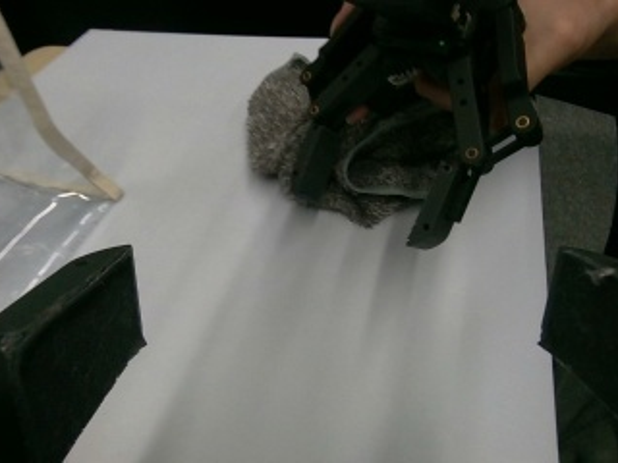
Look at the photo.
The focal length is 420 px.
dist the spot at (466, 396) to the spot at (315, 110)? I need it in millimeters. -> approximately 164 millimeters
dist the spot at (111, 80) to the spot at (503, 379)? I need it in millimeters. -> approximately 433 millimeters
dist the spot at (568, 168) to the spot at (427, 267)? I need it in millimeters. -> approximately 1198 millimeters
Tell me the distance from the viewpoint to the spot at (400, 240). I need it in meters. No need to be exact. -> approximately 0.27 meters
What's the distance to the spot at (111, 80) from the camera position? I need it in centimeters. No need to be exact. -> approximately 42 centimeters
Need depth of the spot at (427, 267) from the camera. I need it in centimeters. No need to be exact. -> approximately 25 centimeters
